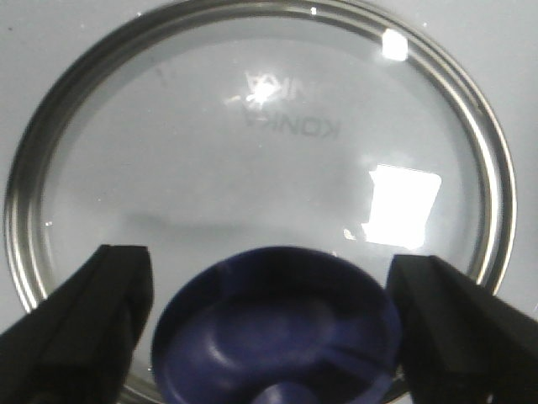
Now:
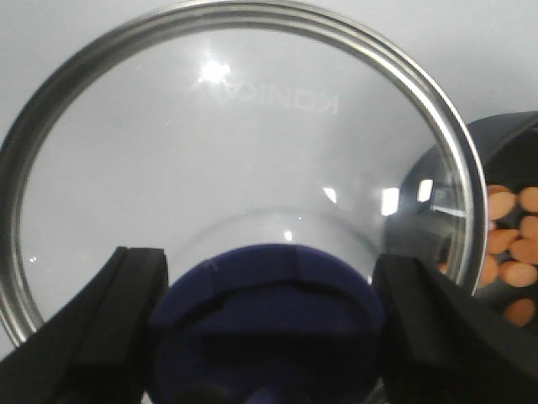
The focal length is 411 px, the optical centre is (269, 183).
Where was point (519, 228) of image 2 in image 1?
out of view
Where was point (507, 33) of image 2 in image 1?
out of view
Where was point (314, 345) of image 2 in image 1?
moved
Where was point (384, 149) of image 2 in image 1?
out of view
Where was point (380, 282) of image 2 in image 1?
on the gripper
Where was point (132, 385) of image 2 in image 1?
on the gripper
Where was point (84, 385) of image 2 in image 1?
on the gripper
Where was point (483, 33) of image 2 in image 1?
out of view
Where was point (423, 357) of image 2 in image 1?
on the gripper
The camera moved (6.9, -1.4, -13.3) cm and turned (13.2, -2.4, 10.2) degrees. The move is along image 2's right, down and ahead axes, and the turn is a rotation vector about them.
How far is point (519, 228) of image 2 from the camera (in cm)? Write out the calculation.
Match in image 1: out of view, so can't triangulate
Estimated depth ≈ 28.3 cm
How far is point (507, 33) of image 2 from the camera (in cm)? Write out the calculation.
Match in image 1: out of view, so can't triangulate
Estimated depth ≈ 27.8 cm
